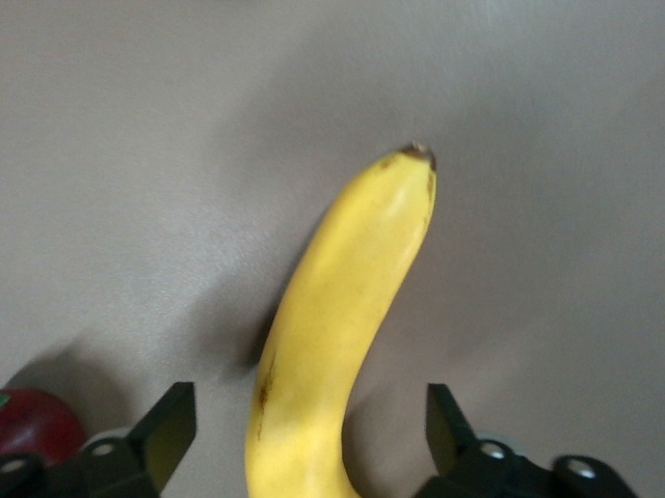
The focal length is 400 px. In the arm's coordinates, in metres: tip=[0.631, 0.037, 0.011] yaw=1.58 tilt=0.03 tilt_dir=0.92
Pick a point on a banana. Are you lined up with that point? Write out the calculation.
Banana: at (364, 248)
Going straight down, the gripper lands at: (310, 405)
Error right in the picture ≈ 0.021 m
Error up in the picture ≈ 0.066 m
Picture right, in the arm's axes = (cos(yaw), sin(yaw)) = (cos(1.58), sin(1.58)) = (-0.009, 1.000)
Picture up, in the arm's axes = (-sin(yaw), cos(yaw)) = (-1.000, -0.009)
Move = error right × picture right + error up × picture up = 0.021 × (-0.009, 1.000) + 0.066 × (-1.000, -0.009) = (-0.066, 0.020) m
Target = tip + move = (0.631, 0.037) + (-0.066, 0.020) = (0.565, 0.057) m
Distance to move = √((-0.066)² + 0.020²) = 0.069 m
Lined up (within 0.02 m)? 0.069 ≥ 0.02, so no
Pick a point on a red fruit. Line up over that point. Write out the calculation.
Red fruit: at (37, 424)
Going straight down, the gripper lands at: (310, 405)
Error right in the picture ≈ -0.096 m
Error up in the picture ≈ 0.006 m (as if seen from straight overhead; perspective puts the point's pixel below the landing spot)
Picture right, in the arm's axes = (cos(yaw), sin(yaw)) = (cos(1.58), sin(1.58)) = (-0.009, 1.000)
Picture up, in the arm's axes = (-sin(yaw), cos(yaw)) = (-1.000, -0.009)
Move = error right × picture right + error up × picture up = -0.096 × (-0.009, 1.000) + 0.006 × (-1.000, -0.009) = (-0.005, -0.096) m
Target = tip + move = (0.631, 0.037) + (-0.005, -0.096) = (0.626, -0.059) m
Distance to move = √((-0.005)² + (-0.096)²) = 0.096 m
Already lined up (within 0.02 m)? 0.096 ≥ 0.02, so no
